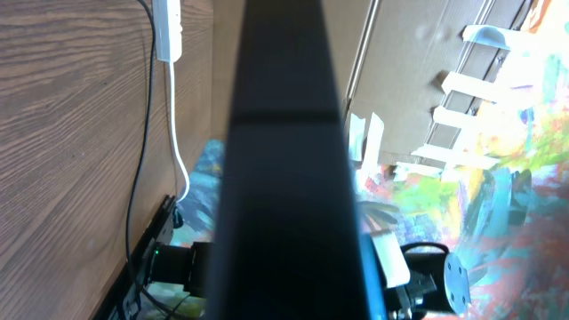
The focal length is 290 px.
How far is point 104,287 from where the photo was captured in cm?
40.6

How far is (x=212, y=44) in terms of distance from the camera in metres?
0.832

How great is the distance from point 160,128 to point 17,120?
0.301 metres

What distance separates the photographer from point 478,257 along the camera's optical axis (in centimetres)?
133.7

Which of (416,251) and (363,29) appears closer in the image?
(416,251)

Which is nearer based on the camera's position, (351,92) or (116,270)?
(116,270)

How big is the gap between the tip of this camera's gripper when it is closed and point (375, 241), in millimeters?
153

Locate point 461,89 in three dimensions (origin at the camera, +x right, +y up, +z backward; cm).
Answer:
(57.0, 23.1, -92.7)

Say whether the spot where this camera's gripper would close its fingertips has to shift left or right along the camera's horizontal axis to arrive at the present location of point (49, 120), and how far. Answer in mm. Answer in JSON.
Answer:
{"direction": "left", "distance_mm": 218}

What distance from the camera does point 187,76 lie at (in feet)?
2.123

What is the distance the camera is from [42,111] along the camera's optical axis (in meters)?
0.255

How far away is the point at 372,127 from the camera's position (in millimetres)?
1002

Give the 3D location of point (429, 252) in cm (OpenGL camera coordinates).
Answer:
(14.6, -9.3, -29.1)

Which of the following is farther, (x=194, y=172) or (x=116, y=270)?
(x=194, y=172)

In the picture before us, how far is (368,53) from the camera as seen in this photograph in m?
0.873

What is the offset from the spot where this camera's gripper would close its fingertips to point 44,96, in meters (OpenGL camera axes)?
(-0.214, 0.091, -0.159)

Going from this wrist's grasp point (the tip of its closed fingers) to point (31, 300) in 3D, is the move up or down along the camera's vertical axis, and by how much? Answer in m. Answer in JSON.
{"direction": "down", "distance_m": 0.099}

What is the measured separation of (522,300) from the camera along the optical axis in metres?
1.527

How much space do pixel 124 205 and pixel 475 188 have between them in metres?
1.220

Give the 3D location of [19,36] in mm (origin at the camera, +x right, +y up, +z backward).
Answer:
(-208, 96, -223)

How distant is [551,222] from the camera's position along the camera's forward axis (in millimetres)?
1236

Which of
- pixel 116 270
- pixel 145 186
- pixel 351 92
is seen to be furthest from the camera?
pixel 351 92

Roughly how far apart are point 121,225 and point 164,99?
23.2cm

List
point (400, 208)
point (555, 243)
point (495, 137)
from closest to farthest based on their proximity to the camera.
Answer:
point (495, 137) → point (400, 208) → point (555, 243)

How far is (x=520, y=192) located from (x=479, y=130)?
1.258 ft

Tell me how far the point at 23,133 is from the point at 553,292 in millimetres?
2149

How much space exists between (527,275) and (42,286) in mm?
1882
